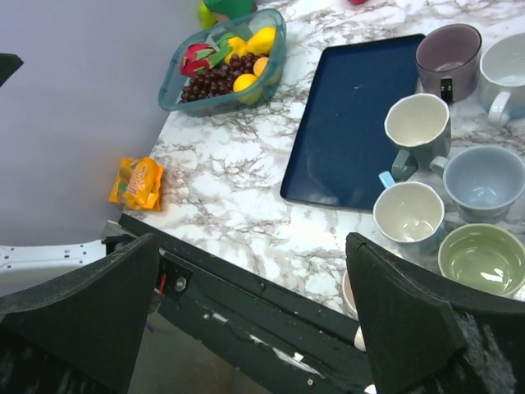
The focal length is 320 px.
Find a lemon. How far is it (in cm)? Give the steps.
Position in the image: (261, 41)
Opposite edges: (255, 54), (266, 27)
Apparent span = √((266 − 255)² + (54 − 27)²) = 29 px
True span ≈ 6.6 cm
Distance = focal length × true span / apparent span = 320 × 6.6 / 29 = 72.8 cm
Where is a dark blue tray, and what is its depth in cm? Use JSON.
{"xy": [341, 149], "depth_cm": 61.4}
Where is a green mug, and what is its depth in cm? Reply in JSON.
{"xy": [480, 256], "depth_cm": 41.9}
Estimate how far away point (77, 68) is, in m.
0.783
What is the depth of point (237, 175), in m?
0.734
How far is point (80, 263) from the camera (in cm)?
60.0
